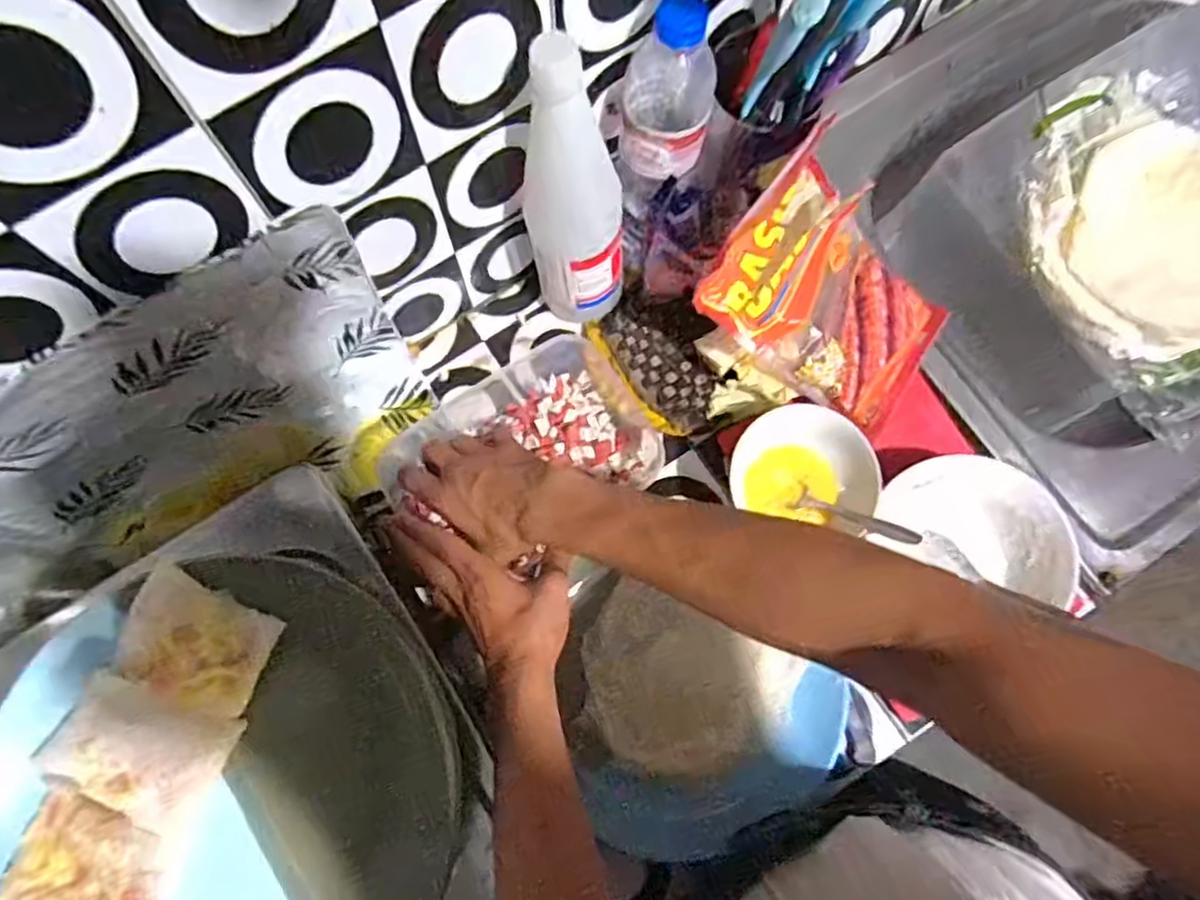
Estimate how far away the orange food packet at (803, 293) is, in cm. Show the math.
Opposite edges: (833, 119), (694, 302)
Real size ≈ 17.7 cm
Size in pixels = √((833 − 694)² + (302 − 119)²) = 230 px
Focal length ≈ 670 px
Distance = focal length × real size / size in pixels = 670 × 17.7 / 230 = 51.6 cm
